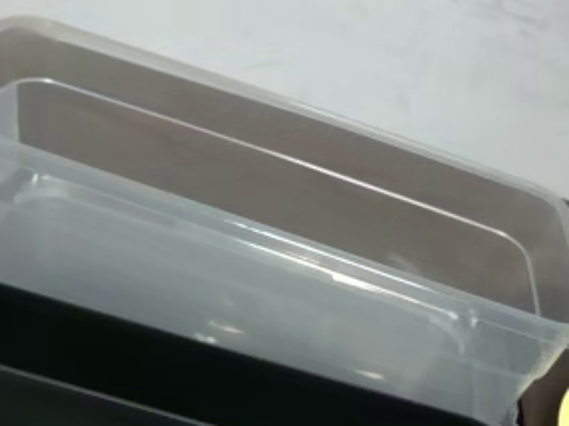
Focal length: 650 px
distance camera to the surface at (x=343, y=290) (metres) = 0.261
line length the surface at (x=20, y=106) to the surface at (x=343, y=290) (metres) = 0.224
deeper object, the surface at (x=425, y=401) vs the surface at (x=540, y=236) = surface at (x=540, y=236)
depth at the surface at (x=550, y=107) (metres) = 0.567
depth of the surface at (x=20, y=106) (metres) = 0.372
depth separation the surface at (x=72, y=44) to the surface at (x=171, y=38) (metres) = 0.229
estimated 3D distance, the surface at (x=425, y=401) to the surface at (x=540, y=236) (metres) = 0.115
